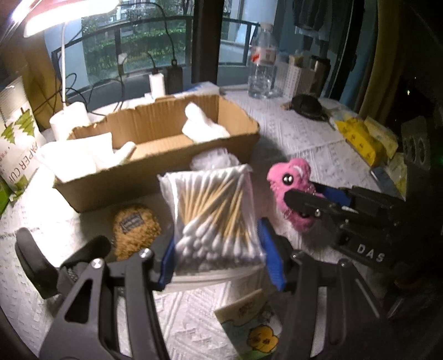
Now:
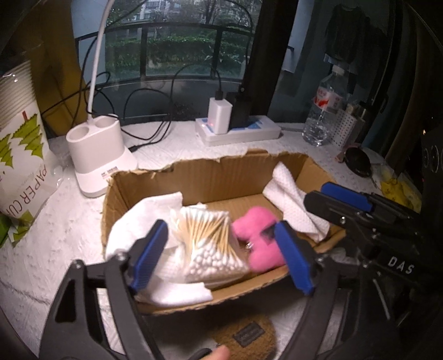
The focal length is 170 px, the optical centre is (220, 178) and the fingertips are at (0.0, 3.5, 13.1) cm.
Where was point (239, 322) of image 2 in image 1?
[126, 211]
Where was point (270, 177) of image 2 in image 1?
[185, 118]
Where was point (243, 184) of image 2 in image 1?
[161, 126]
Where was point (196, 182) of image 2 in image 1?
[124, 127]
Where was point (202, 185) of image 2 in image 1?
[129, 129]
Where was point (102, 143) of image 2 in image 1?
[72, 118]
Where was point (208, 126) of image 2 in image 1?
[151, 97]
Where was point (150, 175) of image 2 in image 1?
[93, 126]
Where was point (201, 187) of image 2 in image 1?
[129, 130]
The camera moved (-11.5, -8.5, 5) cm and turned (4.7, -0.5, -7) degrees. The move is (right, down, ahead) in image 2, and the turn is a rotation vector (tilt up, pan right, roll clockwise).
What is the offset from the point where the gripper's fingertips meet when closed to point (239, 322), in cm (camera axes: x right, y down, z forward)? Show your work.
Match in image 1: (126, 211)
Lens distortion: too large to triangulate
Depth: about 10.3 cm
Right of the camera: about 1.6 cm
Down from the camera: about 12.0 cm
Offset = (right, down, depth) - fingertips = (1.6, 12.0, 10.3) - (0.0, 3.5, 13.1) = (1.6, 8.5, -2.8) cm
Would the fingertips close on that exact spot? no
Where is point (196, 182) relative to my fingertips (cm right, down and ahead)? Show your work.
Match in image 1: (124, 127)
Lens distortion: too large to triangulate
Depth: about 19.0 cm
Right of the camera = (x - centre x) * depth / focal length = (196 - 220) * 19.0 / 170 = -2.7 cm
Down from the camera = (y - centre y) * depth / focal length = (182 - 178) * 19.0 / 170 = 0.4 cm
Offset = (right, down, depth) - fingertips = (-2.7, 0.4, 19.0) - (0.0, 3.5, 13.1) = (-2.7, -3.1, 5.9) cm
Would the fingertips close on that exact spot? no
